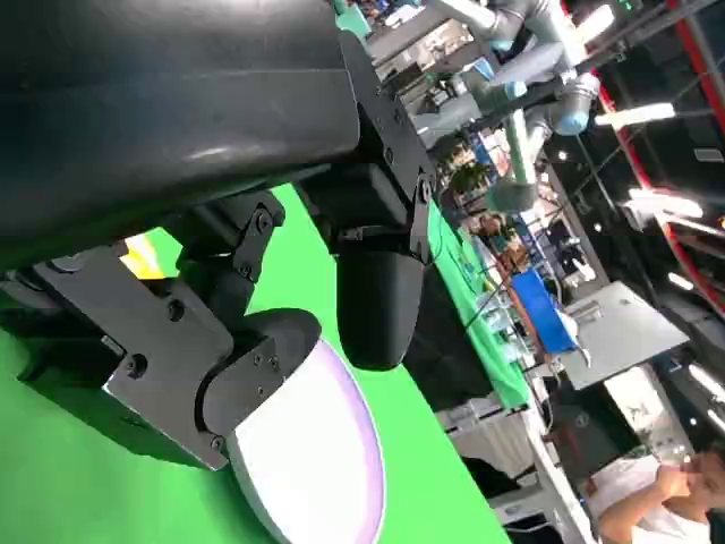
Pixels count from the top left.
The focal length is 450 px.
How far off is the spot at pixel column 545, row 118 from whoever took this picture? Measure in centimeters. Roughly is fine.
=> 175 centimeters
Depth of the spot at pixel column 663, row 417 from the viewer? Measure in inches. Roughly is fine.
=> 201 inches
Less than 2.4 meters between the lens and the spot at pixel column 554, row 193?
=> no
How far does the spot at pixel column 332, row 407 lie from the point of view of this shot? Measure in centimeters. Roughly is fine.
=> 41 centimeters
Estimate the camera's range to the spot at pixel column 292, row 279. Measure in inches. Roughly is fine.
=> 20 inches
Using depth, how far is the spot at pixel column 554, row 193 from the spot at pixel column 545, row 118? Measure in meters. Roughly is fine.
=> 4.02 meters
